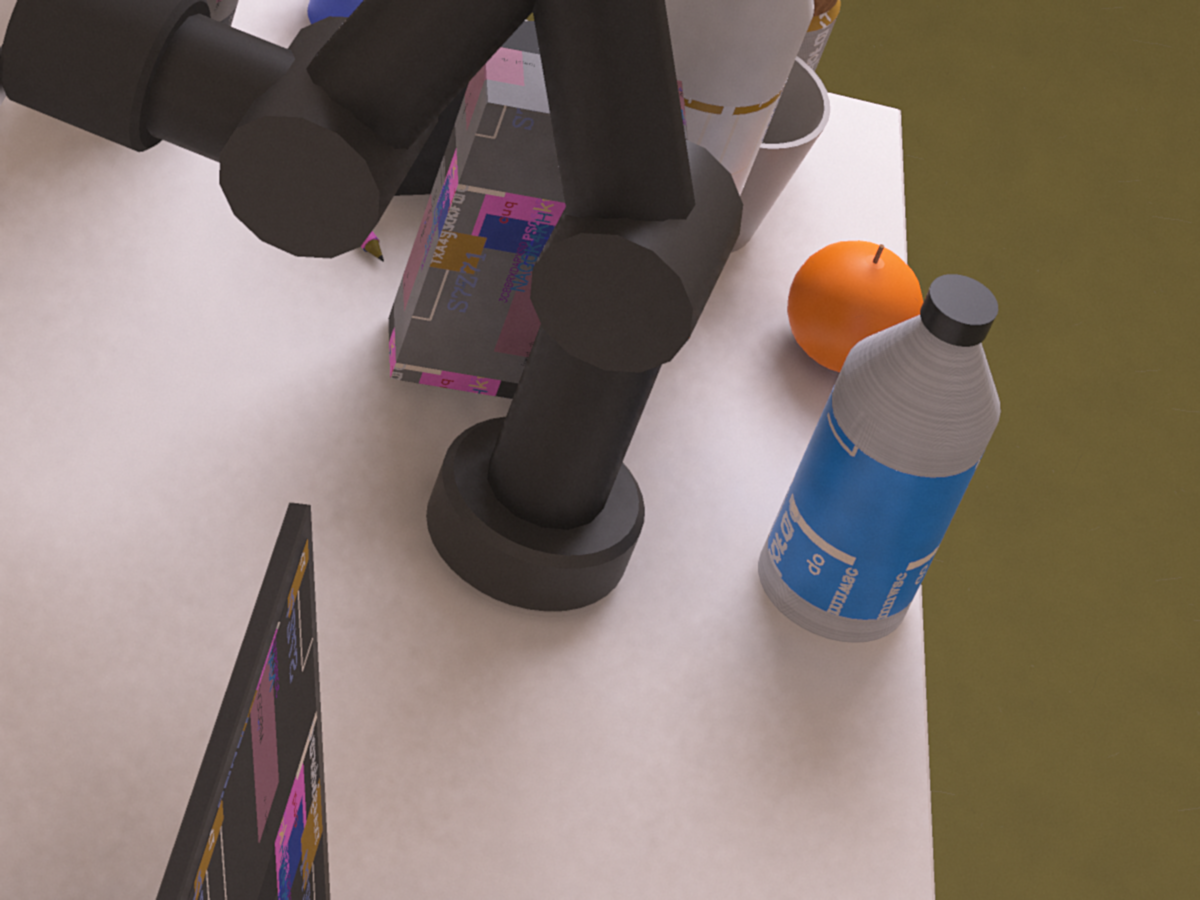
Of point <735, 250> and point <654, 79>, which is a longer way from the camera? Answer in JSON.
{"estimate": "point <735, 250>"}

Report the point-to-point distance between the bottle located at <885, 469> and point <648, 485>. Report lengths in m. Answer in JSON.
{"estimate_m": 0.14}

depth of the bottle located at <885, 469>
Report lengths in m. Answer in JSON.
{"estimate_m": 1.91}

